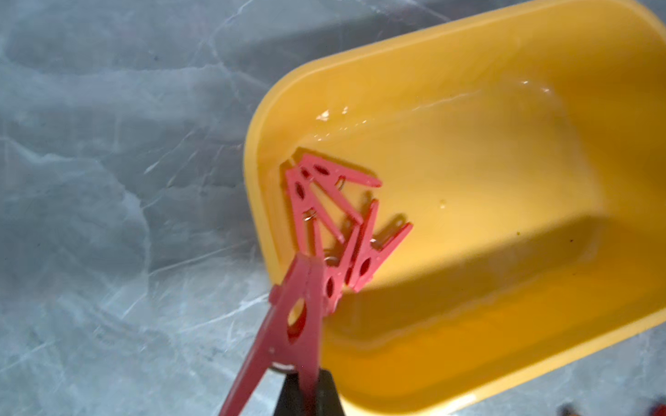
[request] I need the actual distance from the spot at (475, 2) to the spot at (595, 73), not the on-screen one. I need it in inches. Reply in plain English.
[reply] Somewhere around 3.9 inches.
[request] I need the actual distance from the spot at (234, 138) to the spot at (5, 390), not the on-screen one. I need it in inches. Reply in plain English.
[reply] Somewhere around 7.7 inches.
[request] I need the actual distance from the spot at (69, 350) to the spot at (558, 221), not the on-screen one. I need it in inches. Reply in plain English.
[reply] Somewhere around 13.0 inches.
